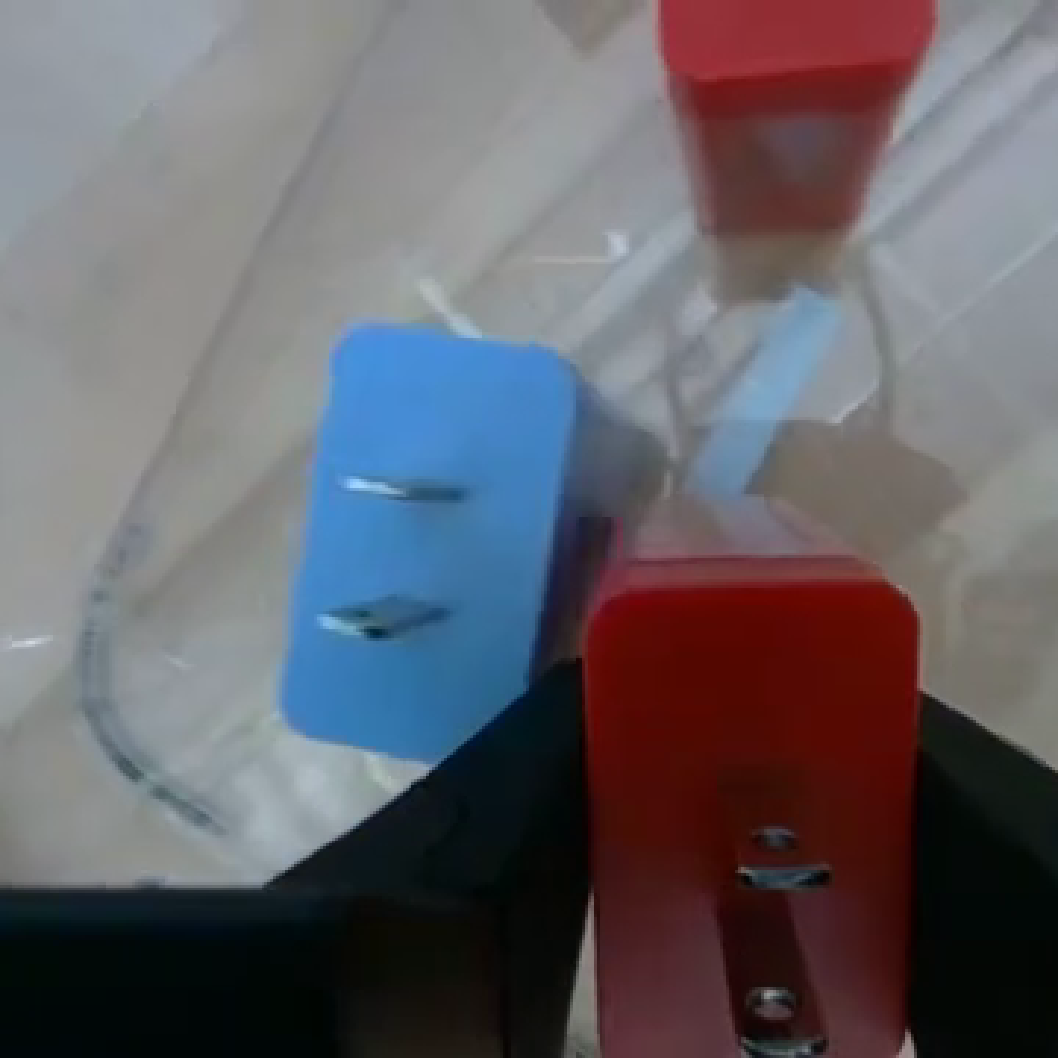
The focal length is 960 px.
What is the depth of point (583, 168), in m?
0.155
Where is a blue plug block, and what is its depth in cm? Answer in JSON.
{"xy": [427, 574], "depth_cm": 9.9}
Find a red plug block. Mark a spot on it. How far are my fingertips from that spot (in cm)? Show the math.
Where the fingertips would meet: at (720, 705), depth ≈ 11.0 cm
Red plug block: at (747, 771), depth ≈ 7.7 cm
Forward = object depth - fingertip depth = 7.7 - 11.0 = -3.3 cm
Right of the fingertips ≈ -0.1 cm
Down from the fingertips ≈ 0.0 cm
Distance = √(forward² + right² + down²) = √((-3.3)² + (-0.1)² + 0.0²) = 3.3 cm
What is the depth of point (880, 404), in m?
0.151
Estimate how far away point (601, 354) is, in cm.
15.6
